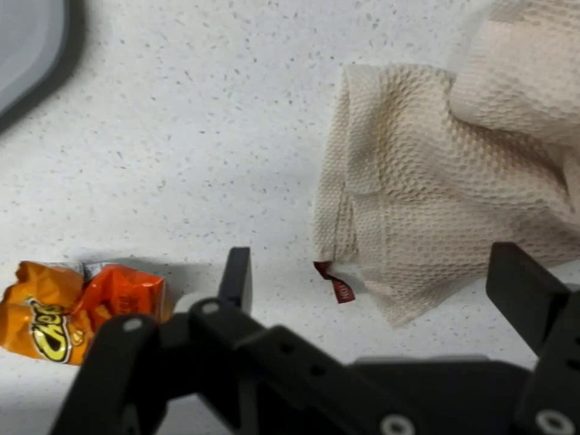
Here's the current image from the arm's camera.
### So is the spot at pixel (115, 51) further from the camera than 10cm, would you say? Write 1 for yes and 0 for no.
1

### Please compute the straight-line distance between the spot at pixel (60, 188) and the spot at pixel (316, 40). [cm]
19cm

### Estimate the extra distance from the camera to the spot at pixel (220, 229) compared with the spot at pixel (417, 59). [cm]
5cm

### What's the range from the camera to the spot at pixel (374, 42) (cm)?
25cm

